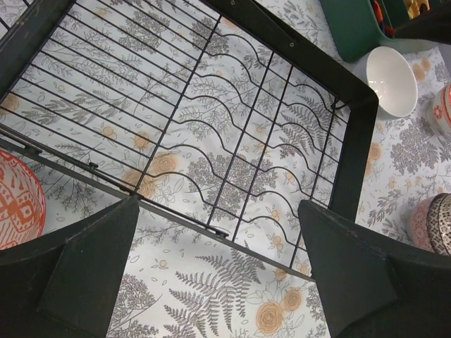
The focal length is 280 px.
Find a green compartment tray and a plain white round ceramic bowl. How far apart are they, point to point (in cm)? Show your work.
Green compartment tray: at (357, 34), depth ≈ 43.7 cm
Plain white round ceramic bowl: at (384, 70), depth ≈ 47.8 cm
Offset in the image plane ≈ 7.9 cm
Depth offset = 47.8 - 43.7 = 4.1 cm
Total distance = √(offset in the image plane² + depth offset²) = √(7.9² + 4.1²) = 8.9 cm
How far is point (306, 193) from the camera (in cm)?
40.9
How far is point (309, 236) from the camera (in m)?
0.133
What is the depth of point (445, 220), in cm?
41.0
